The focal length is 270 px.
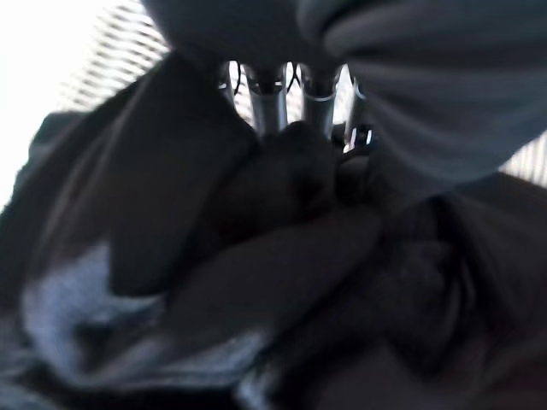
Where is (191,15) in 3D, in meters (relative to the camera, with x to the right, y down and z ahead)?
(-0.021, -0.048, 0.063)

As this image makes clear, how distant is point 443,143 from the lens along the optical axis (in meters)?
0.054

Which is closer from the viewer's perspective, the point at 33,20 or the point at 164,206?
the point at 164,206

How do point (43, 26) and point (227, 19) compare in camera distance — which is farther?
point (43, 26)

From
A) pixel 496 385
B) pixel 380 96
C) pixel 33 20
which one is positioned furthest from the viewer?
pixel 33 20

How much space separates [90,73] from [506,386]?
221 millimetres

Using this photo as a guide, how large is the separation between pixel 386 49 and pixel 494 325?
7.5cm

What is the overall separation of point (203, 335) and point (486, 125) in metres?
0.065

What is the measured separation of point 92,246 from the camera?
0.049 meters

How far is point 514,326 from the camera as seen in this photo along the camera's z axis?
0.237 ft

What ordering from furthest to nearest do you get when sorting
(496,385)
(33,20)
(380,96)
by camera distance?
1. (33,20)
2. (496,385)
3. (380,96)

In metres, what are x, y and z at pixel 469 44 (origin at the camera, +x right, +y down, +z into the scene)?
(0.029, -0.027, 0.040)

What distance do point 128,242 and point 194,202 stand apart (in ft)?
0.047

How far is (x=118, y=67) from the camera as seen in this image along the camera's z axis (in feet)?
0.487

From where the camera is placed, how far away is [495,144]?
0.051 metres

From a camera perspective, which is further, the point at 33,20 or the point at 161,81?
the point at 33,20

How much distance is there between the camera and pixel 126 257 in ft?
0.165

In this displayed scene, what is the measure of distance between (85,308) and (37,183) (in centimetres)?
2.6

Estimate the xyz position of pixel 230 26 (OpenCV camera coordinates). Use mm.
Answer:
(-12, -46, 63)

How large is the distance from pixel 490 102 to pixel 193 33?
0.218 ft

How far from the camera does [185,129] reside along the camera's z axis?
0.199 ft

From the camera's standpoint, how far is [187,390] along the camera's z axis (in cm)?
5.8

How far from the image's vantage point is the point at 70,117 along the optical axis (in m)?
0.061
